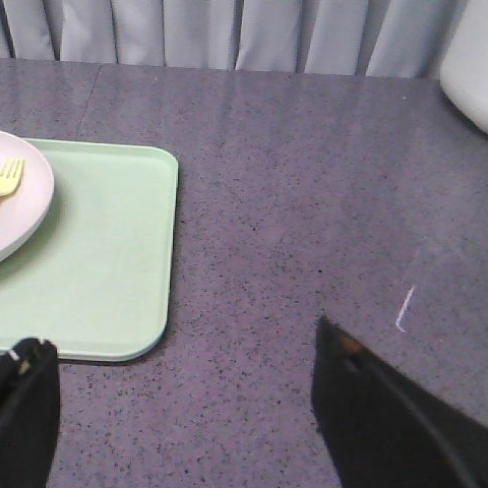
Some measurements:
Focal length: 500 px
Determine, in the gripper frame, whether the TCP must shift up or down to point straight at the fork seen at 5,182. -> down
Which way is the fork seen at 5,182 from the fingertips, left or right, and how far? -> left: 162mm
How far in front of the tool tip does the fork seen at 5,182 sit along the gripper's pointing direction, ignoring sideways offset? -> 358mm
